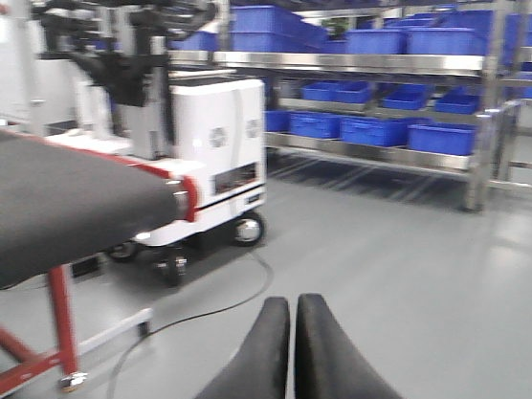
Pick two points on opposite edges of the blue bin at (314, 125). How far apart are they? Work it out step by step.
Physical size ≈ 16.5 cm
Endpoints: (314, 136), (316, 113)
Size in pixels = sqrt((316 - 314)^2 + (136 - 113)^2) = 23 px
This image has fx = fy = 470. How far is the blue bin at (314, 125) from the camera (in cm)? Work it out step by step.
Distance = focal length * physical size / size in pixels = 470 * 16.5 / 23 = 337.2 cm
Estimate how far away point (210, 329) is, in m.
1.736
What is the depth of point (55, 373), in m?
1.496
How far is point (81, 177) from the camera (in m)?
0.890
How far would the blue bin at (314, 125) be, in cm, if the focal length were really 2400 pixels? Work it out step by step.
Distance = focal length * physical size / size in pixels = 2400 * 16.5 / 23 = 1721.7 cm
